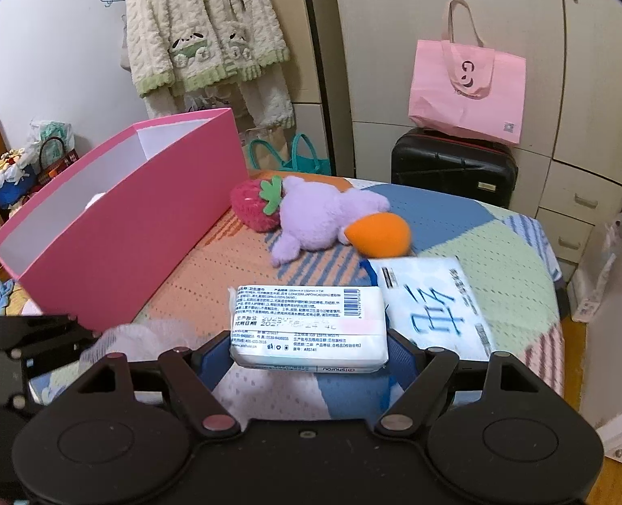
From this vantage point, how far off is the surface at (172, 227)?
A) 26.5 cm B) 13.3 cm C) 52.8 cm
A
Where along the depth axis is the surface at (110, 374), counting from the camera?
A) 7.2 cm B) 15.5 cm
A
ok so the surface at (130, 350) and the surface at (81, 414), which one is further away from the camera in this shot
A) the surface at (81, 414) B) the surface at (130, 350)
B
